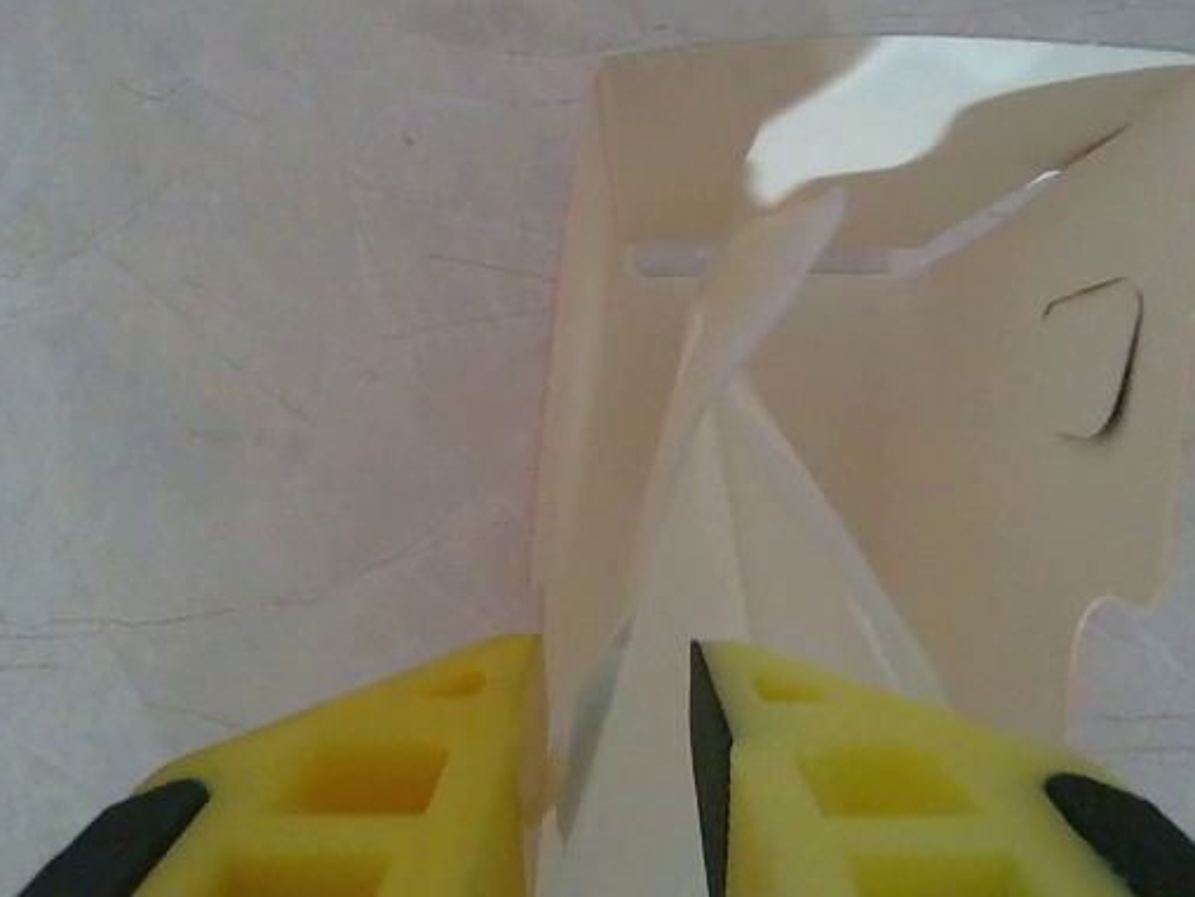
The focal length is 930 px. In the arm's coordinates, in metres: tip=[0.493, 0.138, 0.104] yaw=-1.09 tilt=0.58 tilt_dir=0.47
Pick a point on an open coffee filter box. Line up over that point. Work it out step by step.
Open coffee filter box: pixel (923, 381)
Going straight down, the gripper lands at: (618, 574)
Gap right in the image ~ 0.057 m
Gap up in the image ~ 0.036 m
Image right, in the arm's axes = (cos(yaw), sin(yaw)) = (cos(-1.09), sin(-1.09)) = (0.462, -0.887)
Image up, in the arm's axes = (-sin(yaw), cos(yaw)) = (0.887, 0.462)
Move = gap right * image right + gap up * image up = 0.057 * (0.462, -0.887) + 0.036 * (0.887, 0.462) = (0.058, -0.034) m
Goal = tip + move = (0.493, 0.138) + (0.058, -0.034) = (0.551, 0.104) m
Length of the move = sqrt(0.058**2 + (-0.034)**2) = 0.067 m
Already lined up (within 0.02 m)? 0.067 >= 0.02, so no
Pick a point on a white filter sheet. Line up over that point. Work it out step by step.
White filter sheet: pixel (750, 273)
Going straight down, the gripper lands at: (618, 574)
Gap right in the image ~ 0.026 m
Gap up in the image ~ 0.056 m
Image right, in the arm's axes = (cos(yaw), sin(yaw)) = (cos(-1.09), sin(-1.09)) = (0.462, -0.887)
Image up, in the arm's axes = (-sin(yaw), cos(yaw)) = (0.887, 0.462)
Move = gap right * image right + gap up * image up = 0.026 * (0.462, -0.887) + 0.056 * (0.887, 0.462) = (0.062, 0.003) m
Goal = tip + move = (0.493, 0.138) + (0.062, 0.003) = (0.555, 0.141) m
Length of the move = sqrt(0.062**2 + 0.003**2) = 0.062 m
Already lined up (within 0.02 m)? 0.062 >= 0.02, so no
